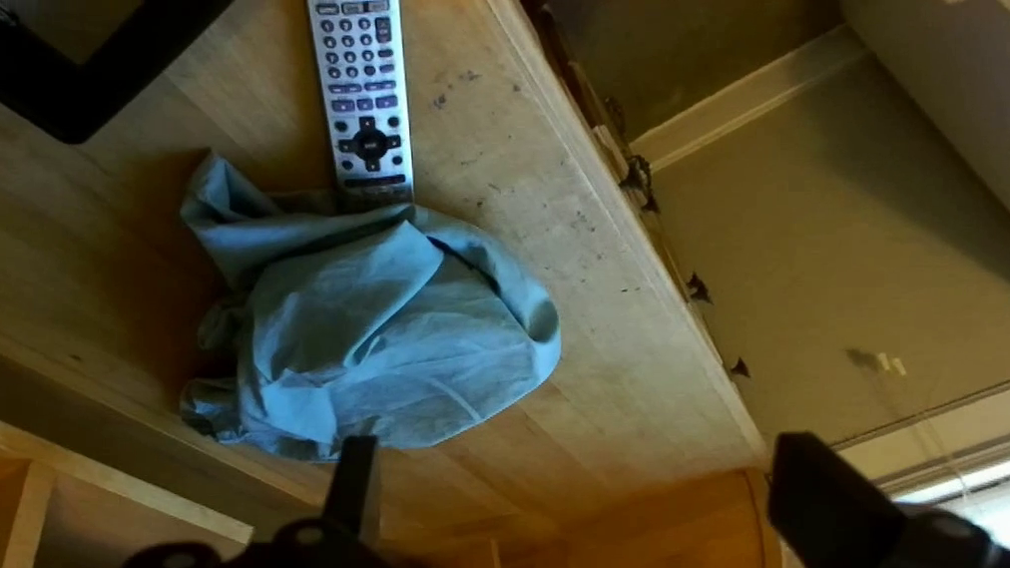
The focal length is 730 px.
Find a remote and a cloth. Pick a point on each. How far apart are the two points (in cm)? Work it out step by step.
Remote: pixel (368, 101), depth: about 44.0 cm
Cloth: pixel (397, 329), depth: about 48.0 cm
Difference across the image: about 13.6 cm
Depth difference = 48.0 - 44.0 = 4.0 cm
Straight-line distance = sqrt(difference across the image^2 + depth difference^2) = sqrt(13.6^2 + 4.0^2) = 14.2 cm
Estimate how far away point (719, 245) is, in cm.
125.0
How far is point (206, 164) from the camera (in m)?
0.474
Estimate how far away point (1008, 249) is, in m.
0.982
